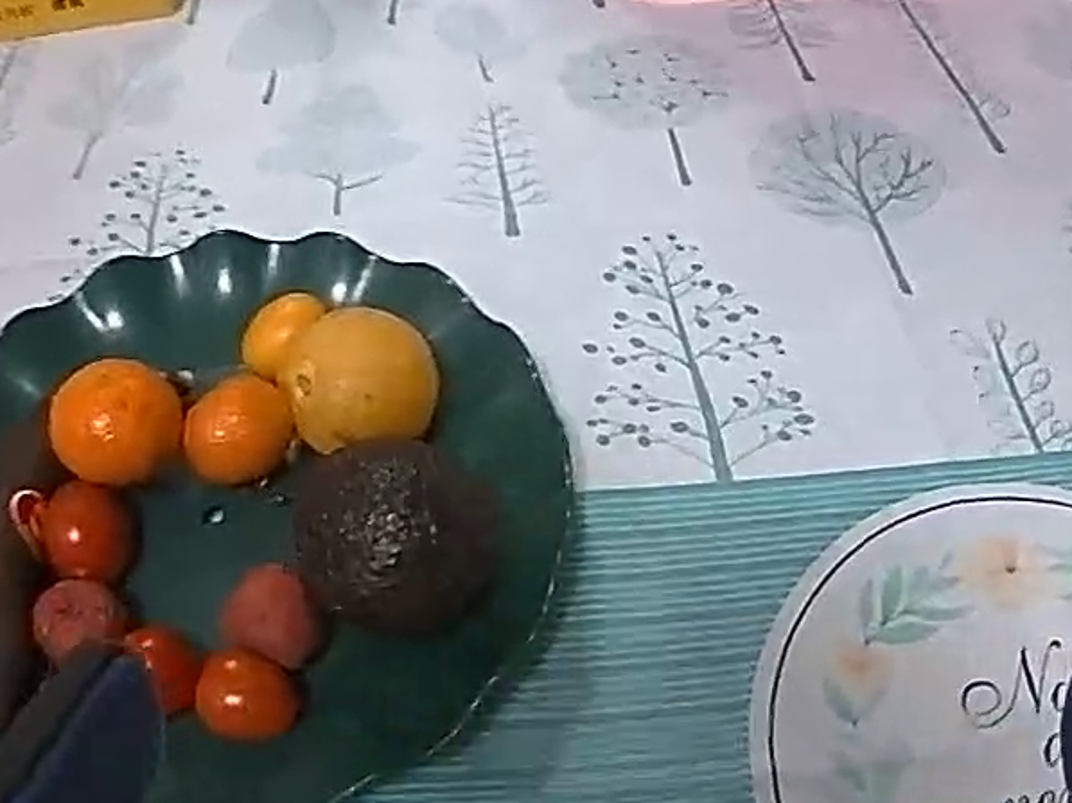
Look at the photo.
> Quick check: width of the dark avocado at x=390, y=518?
2.4 inches
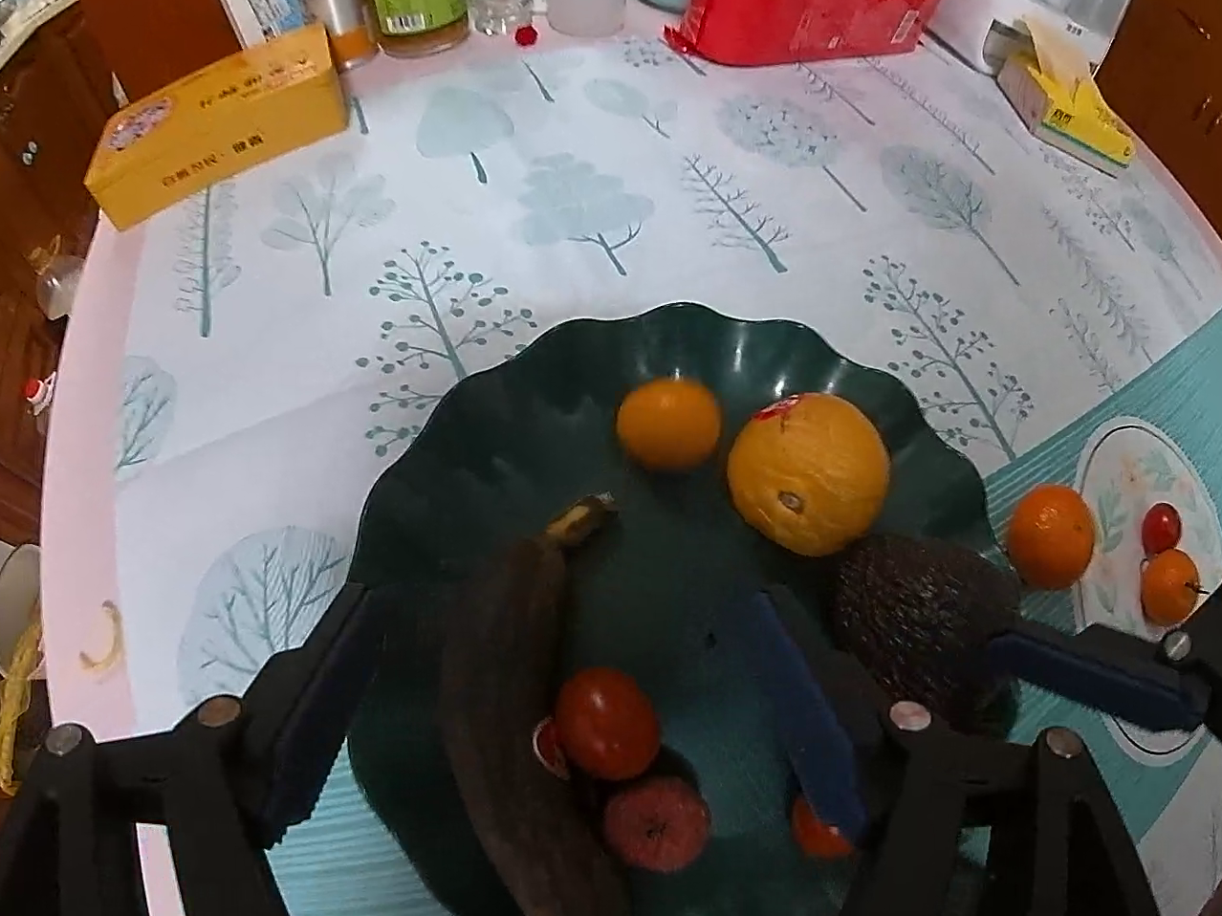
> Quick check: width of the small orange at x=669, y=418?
1.4 inches
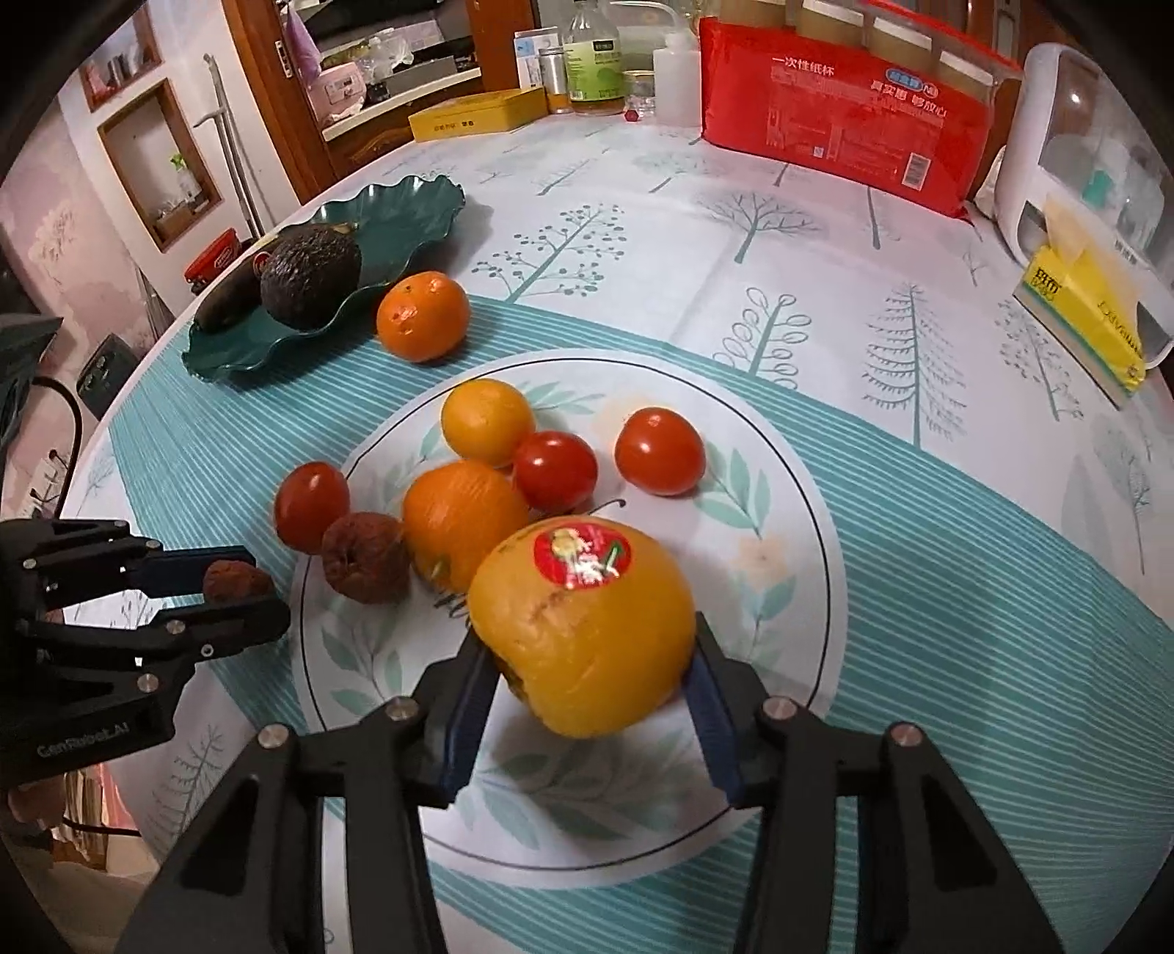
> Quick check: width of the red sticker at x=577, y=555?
0.8 inches
